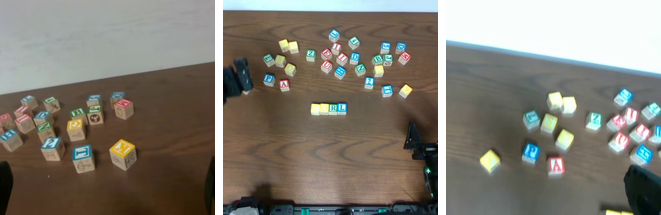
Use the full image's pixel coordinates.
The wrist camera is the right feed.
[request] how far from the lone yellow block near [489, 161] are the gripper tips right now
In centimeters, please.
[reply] 31 cm in a straight line.
